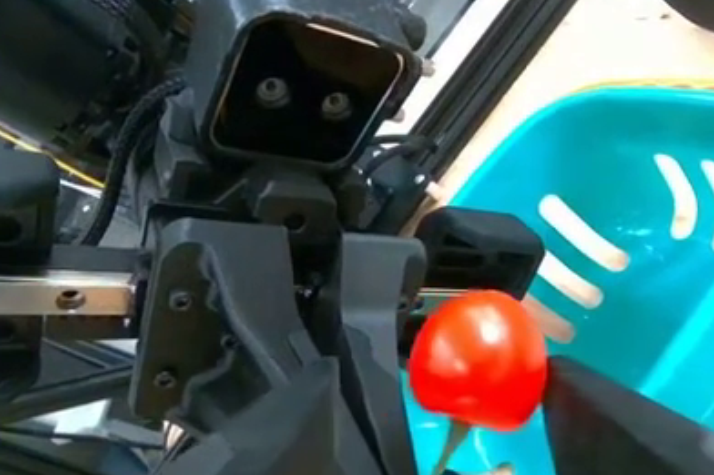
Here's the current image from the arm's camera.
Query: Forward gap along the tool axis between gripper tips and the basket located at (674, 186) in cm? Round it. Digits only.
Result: 21
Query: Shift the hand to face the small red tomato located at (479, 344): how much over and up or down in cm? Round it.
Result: right 0 / up 1
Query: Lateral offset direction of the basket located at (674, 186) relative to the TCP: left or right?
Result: right
